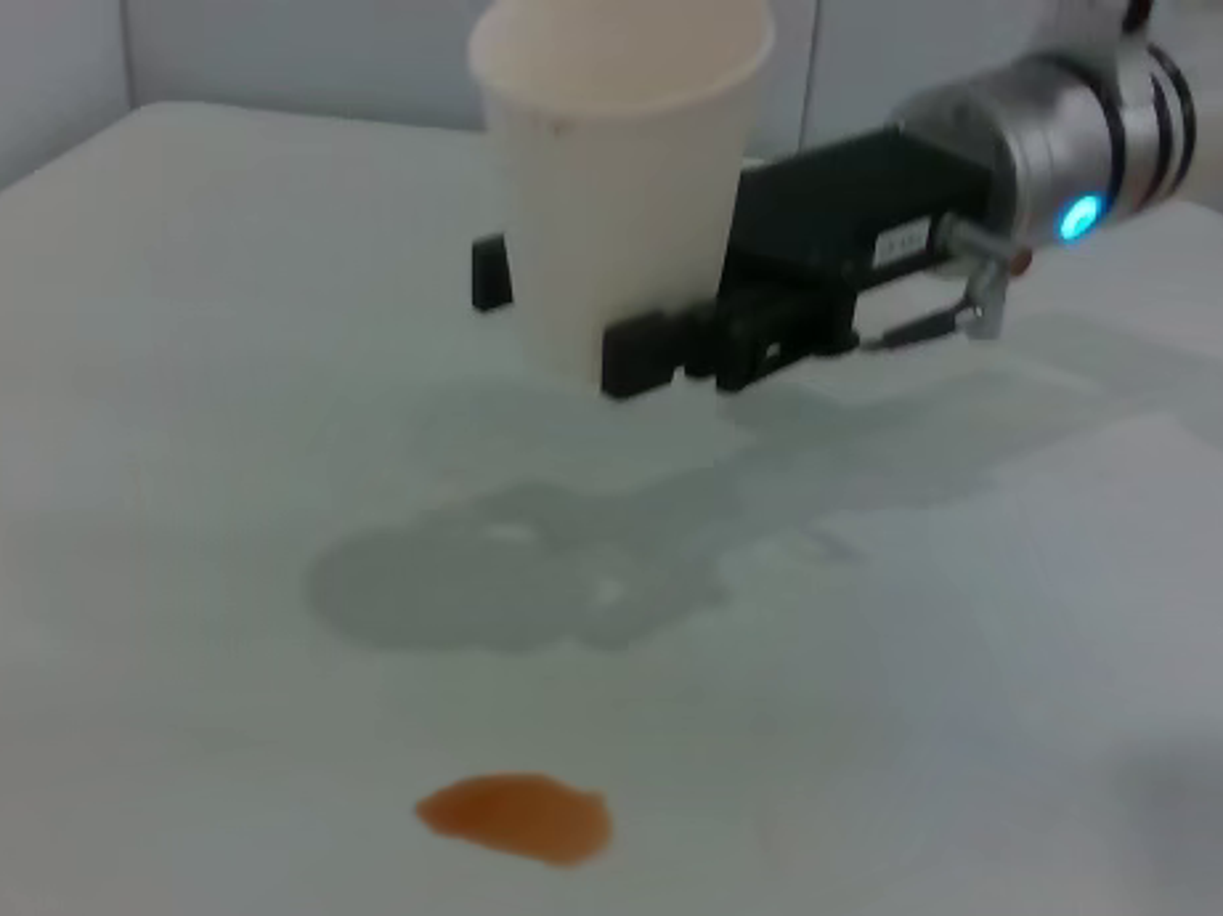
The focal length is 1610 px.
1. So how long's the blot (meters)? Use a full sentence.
The maximum extent of the blot is roughly 0.045 m.
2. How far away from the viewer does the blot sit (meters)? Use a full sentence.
Seen from the camera, the blot lies at a depth of 0.400 m.
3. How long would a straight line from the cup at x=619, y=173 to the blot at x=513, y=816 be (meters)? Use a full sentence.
distance from the cup to the blot is roughly 0.154 m
